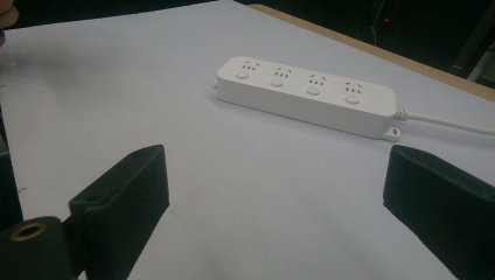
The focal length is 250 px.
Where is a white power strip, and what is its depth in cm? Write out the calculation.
Location: (349, 105)
Opposite edges: (217, 77), (394, 115)
Span in pixels = √((394 - 217)² + (115 - 77)²) = 181 px
Actual span ≈ 19.1 cm
Depth = focal length · actual span / span in pixels = 250 · 19.1 / 181 = 26.4 cm
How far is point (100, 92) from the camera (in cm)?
31.0
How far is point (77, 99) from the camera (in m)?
0.30
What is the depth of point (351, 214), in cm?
20.2
